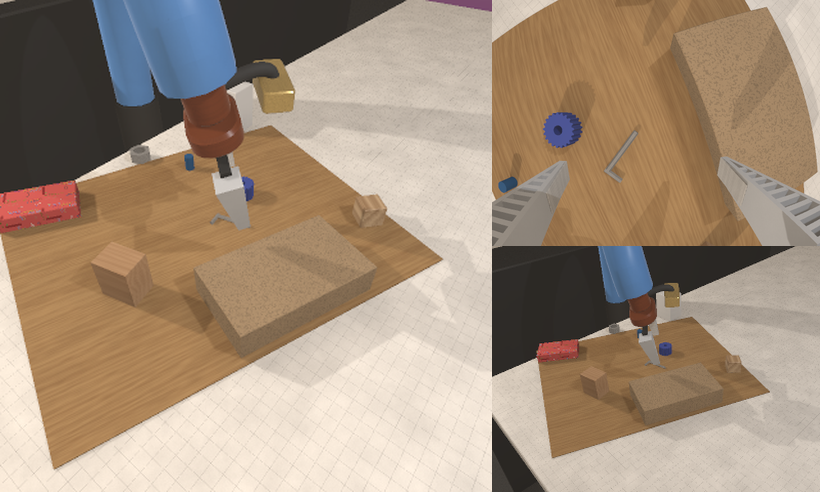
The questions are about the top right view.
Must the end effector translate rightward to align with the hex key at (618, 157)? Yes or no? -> No
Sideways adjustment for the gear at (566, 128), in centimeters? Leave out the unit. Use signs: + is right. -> -7.2
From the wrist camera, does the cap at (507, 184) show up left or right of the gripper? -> left
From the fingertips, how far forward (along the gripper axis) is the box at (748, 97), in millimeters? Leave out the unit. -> 30
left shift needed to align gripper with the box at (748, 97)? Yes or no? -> No
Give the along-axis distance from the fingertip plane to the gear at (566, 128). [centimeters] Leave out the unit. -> 6.0
